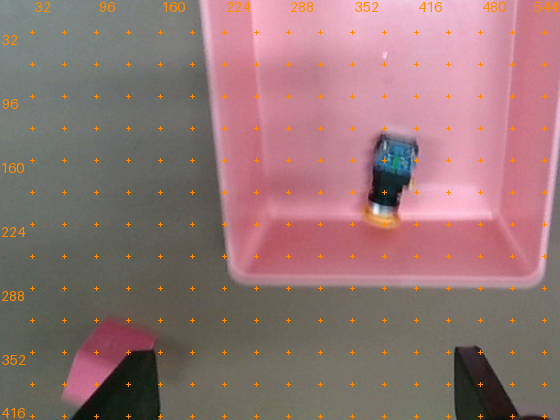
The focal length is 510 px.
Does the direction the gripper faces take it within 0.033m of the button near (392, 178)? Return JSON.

{"result": false}

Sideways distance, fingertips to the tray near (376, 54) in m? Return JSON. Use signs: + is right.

{"right_m": 0.045}

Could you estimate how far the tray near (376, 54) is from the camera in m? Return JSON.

{"result_m": 0.431}

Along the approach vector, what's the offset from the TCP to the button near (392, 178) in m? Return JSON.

{"result_m": 0.275}

